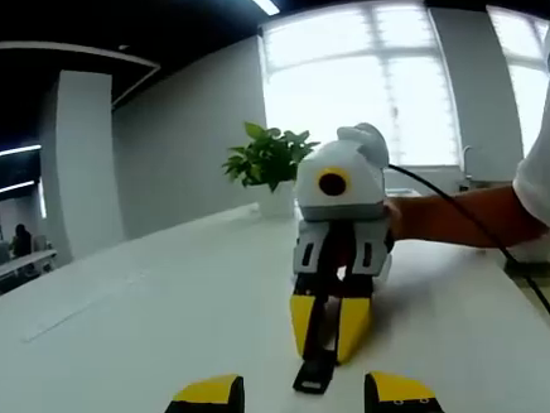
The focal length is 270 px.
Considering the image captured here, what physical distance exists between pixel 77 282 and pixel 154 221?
3083 millimetres

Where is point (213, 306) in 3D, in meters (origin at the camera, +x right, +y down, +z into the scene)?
(-0.071, 0.111, 0.285)

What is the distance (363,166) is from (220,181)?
2708 mm

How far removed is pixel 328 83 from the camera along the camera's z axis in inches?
92.77

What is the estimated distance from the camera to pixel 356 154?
204mm

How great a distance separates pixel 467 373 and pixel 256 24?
3.21 metres

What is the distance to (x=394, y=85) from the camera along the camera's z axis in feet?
6.93

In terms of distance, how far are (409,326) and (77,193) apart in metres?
3.10

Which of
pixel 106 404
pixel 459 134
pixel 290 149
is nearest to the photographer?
pixel 106 404

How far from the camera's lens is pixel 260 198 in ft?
3.20

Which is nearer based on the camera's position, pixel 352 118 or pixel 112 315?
pixel 112 315

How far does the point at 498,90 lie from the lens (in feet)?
5.27

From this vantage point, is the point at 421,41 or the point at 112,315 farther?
the point at 421,41

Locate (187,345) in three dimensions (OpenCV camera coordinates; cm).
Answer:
(-8.1, 12.0, 20.8)

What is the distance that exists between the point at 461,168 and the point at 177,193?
2.99m

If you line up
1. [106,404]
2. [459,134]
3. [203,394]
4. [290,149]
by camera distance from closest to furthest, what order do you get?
[203,394], [106,404], [290,149], [459,134]

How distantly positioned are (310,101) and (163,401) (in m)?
2.61

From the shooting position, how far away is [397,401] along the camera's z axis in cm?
6.5

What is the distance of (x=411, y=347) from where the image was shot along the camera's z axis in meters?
0.16

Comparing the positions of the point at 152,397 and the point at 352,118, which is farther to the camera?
the point at 352,118

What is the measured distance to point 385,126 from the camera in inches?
86.49

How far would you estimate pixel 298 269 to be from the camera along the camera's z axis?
0.720 ft

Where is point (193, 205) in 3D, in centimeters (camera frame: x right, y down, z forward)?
(-93.2, -3.4, 299.0)
